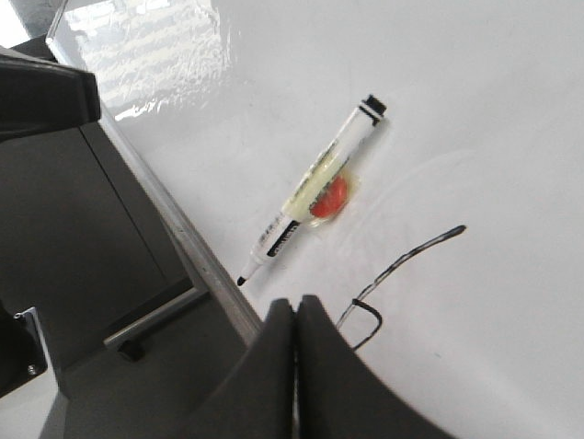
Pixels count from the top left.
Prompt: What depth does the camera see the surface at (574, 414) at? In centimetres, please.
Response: About 17.7 centimetres from the camera.

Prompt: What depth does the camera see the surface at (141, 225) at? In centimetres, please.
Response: About 117.6 centimetres from the camera.

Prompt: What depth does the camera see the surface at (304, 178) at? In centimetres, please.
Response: About 27.0 centimetres from the camera.

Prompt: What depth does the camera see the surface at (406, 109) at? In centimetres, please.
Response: About 25.6 centimetres from the camera.

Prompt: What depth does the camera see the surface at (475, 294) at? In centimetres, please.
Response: About 21.1 centimetres from the camera.

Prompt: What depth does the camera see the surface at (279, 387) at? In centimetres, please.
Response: About 7.4 centimetres from the camera.

